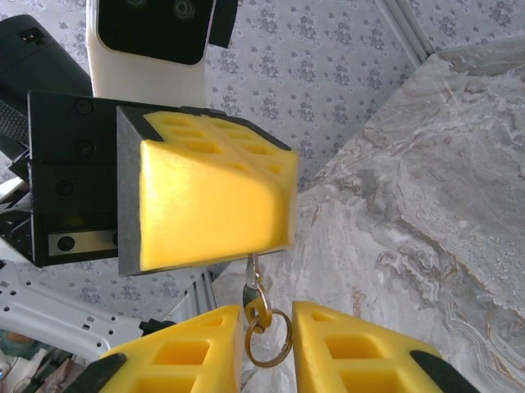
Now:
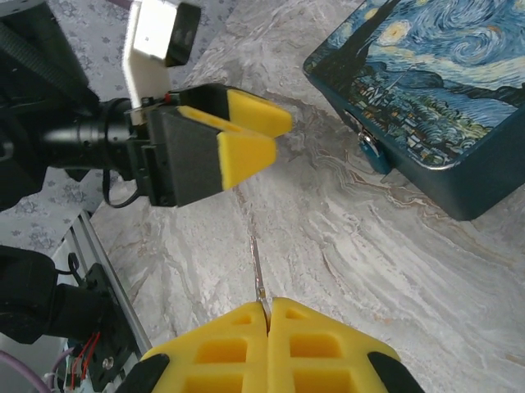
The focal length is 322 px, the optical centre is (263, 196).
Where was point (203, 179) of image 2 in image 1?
moved
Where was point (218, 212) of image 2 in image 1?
hidden
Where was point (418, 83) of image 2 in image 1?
out of view
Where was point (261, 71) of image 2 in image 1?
[396, 193]
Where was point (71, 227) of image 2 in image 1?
[194, 282]
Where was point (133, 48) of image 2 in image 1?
moved
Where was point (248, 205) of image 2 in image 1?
hidden
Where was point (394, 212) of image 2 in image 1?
out of view
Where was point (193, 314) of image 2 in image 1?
out of view
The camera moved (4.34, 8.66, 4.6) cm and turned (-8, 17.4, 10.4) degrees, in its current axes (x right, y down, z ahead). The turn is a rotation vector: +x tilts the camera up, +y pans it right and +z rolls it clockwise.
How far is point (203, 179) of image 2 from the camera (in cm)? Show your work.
In image 1: it moved, so can't triangulate
Depth by eye ≈ 18.9 cm
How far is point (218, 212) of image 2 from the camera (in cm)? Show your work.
In image 1: hidden, so can't triangulate
Depth by eye ≈ 38.4 cm
